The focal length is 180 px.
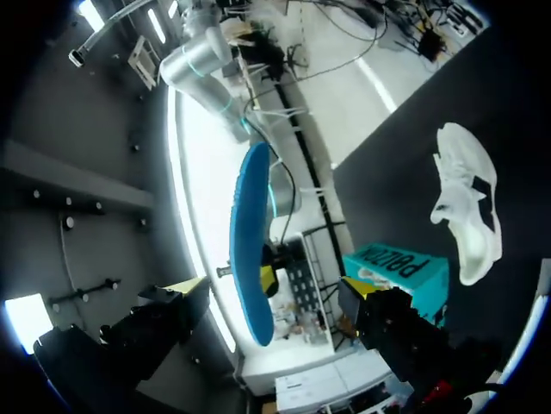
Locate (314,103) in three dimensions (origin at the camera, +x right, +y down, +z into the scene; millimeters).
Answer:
(567, -1624, 2320)

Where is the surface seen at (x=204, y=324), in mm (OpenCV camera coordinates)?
(-1308, 2039, 2654)

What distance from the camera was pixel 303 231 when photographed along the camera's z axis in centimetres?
314.5

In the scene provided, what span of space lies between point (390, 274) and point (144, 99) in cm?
494.9

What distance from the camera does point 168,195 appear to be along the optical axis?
2.80 m

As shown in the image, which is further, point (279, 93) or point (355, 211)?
point (279, 93)

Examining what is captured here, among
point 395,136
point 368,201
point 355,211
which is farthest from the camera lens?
point 355,211

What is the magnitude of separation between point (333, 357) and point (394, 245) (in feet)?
10.26

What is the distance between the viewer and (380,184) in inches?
21.32

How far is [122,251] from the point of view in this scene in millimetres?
1875

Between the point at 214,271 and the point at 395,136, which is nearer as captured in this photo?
the point at 395,136

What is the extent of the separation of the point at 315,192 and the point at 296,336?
2886mm

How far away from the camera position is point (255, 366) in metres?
2.64

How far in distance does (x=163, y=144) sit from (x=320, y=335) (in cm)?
474.9

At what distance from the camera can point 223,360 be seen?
2587mm

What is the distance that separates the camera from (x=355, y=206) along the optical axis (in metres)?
0.77

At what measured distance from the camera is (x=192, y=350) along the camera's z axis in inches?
96.11
